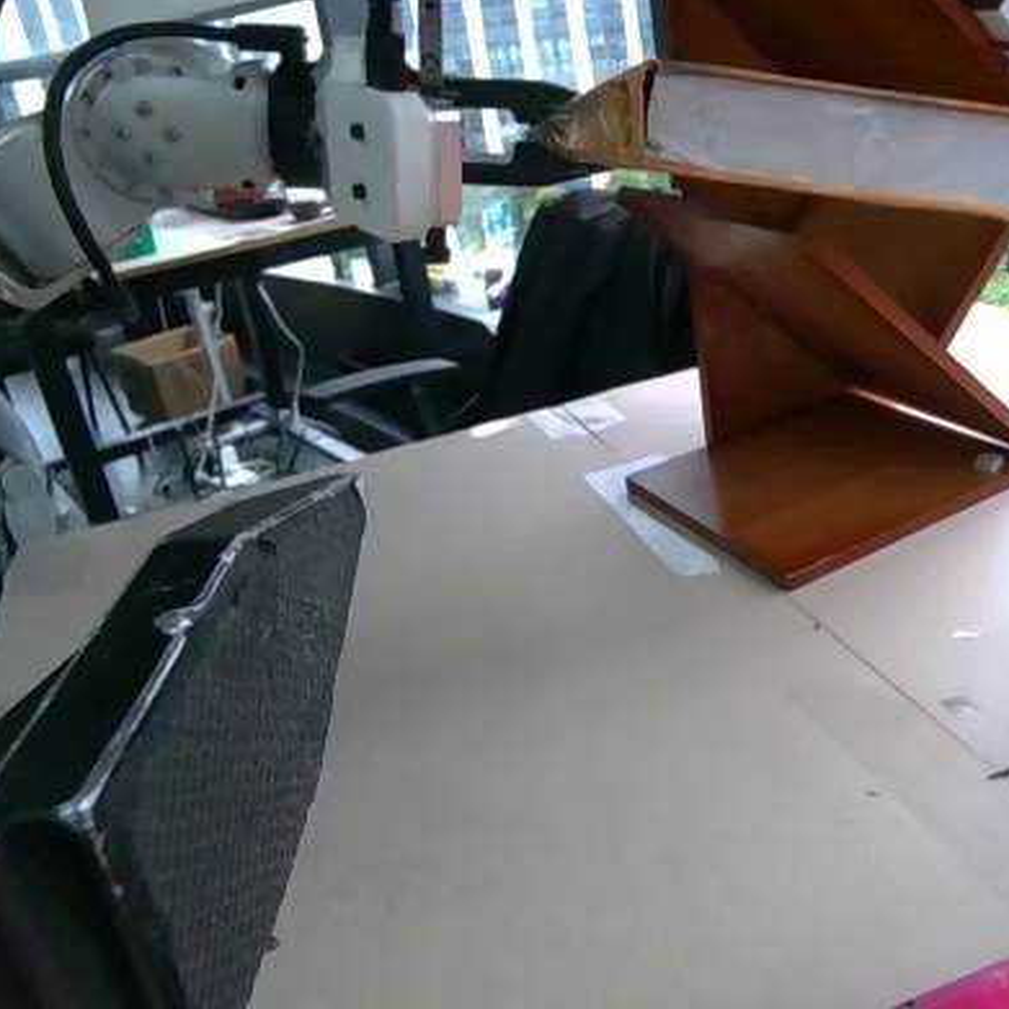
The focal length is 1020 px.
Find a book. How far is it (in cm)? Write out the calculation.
Position in the image: (726, 125)
Opposite edges: (833, 193), (848, 86)
Apparent size = sqrt((848 - 833)**2 + (193 - 86)**2) = 108 px
Actual size ~ 3.7 cm
Depth = focal length * actual size / apparent size = 1020 * 3.7 / 108 = 34.9 cm
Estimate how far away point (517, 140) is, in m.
0.388
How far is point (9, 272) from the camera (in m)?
0.387
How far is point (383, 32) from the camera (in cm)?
34.1
